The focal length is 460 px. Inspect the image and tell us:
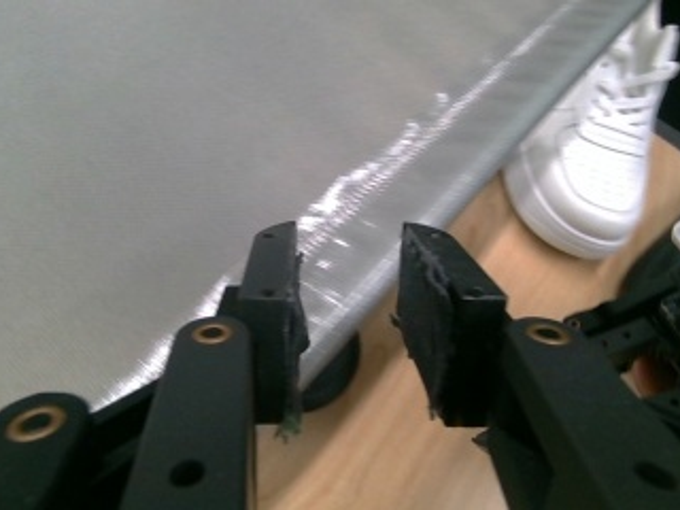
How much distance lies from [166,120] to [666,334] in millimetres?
222

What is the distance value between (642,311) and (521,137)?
4.32 inches

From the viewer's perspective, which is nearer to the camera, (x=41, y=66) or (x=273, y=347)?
(x=273, y=347)

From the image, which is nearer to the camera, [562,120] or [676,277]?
[676,277]

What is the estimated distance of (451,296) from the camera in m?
0.081

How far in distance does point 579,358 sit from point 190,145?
5.11 inches

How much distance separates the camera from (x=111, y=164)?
14.3 cm

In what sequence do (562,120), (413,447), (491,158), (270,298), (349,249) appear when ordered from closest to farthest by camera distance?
(270,298)
(349,249)
(491,158)
(413,447)
(562,120)

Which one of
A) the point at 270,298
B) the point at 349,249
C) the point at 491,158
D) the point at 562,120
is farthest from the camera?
the point at 562,120

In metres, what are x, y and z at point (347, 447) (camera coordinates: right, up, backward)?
(0.004, -0.123, -0.295)

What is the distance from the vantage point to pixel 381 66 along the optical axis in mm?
181

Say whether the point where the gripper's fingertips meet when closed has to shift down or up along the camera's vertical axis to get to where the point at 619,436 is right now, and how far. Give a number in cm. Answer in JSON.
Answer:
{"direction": "down", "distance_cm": 1.9}

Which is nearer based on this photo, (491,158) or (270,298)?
(270,298)

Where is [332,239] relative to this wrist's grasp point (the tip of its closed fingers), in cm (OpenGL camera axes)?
(-0.3, 0.7, -2.8)

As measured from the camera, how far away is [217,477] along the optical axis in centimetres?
4.7

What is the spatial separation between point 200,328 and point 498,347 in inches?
1.93

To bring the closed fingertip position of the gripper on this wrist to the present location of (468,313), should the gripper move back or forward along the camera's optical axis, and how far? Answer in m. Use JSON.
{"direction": "back", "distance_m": 0.034}

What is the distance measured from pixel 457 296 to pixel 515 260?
0.334 m

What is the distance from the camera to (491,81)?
0.182 metres

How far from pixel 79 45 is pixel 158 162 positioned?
5.4cm

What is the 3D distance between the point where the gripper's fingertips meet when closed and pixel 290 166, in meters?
0.057

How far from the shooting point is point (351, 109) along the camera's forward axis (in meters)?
0.170

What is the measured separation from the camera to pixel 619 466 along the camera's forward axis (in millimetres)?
51

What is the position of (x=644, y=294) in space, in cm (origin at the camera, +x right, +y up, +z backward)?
(13.6, -1.8, -21.6)

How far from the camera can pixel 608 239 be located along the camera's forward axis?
0.368m

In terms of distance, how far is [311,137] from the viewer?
162 millimetres

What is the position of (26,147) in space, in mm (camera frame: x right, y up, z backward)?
(-99, 34, -138)
